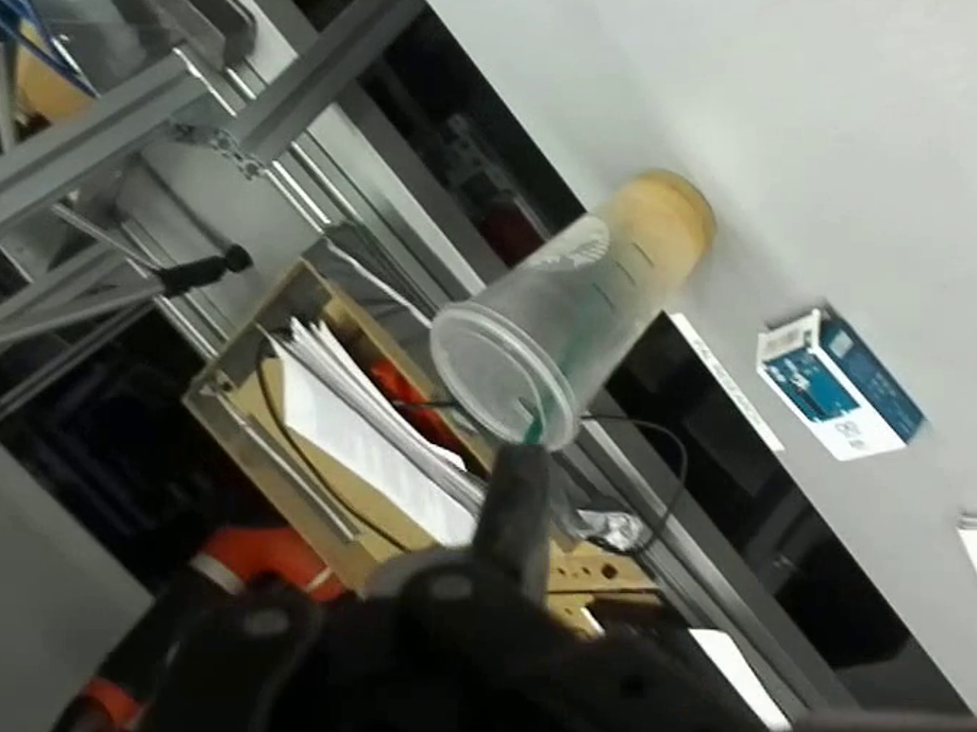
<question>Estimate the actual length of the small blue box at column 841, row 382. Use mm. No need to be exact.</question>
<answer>110mm</answer>
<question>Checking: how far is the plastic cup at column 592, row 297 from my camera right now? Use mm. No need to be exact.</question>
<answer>588mm</answer>
